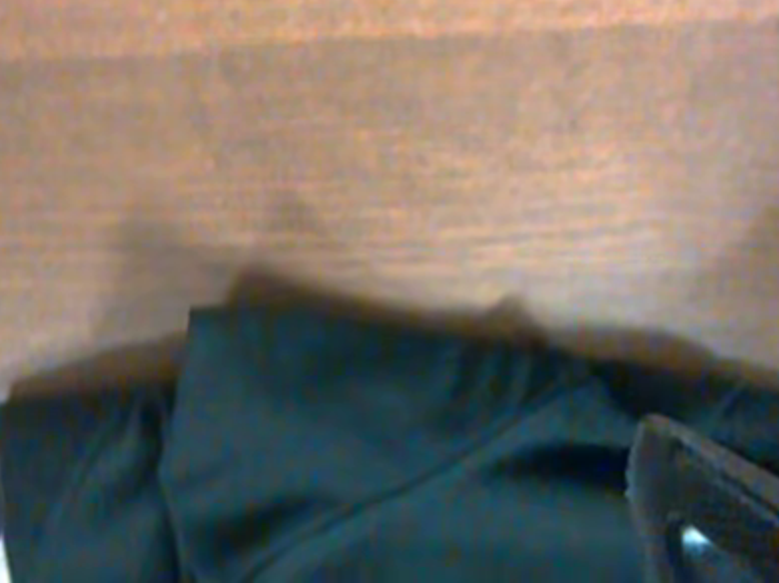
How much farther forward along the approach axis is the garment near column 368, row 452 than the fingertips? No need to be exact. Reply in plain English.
The forward distance from the fingertips along the gripper's pointing direction to the garment near column 368, row 452 is 12 cm.
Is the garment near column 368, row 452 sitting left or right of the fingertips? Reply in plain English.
With respect to the fingers, the garment near column 368, row 452 is located on the right.
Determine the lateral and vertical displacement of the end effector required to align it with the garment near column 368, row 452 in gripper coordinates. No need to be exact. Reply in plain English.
The in-plane displacement from the gripper axis to the garment near column 368, row 452 amounts to 2 cm to the right and 12 cm down.
